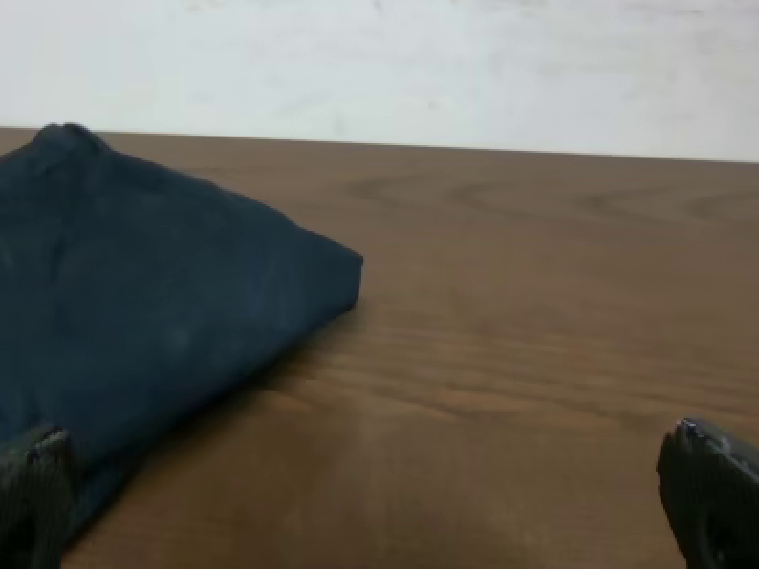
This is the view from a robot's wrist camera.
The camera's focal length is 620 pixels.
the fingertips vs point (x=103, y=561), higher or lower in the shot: Higher
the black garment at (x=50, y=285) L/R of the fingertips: Left
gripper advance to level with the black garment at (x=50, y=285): 16.8 cm
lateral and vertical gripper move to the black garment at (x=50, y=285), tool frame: Left: 14.4 cm, then down: 7.0 cm
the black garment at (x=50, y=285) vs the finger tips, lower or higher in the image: Higher
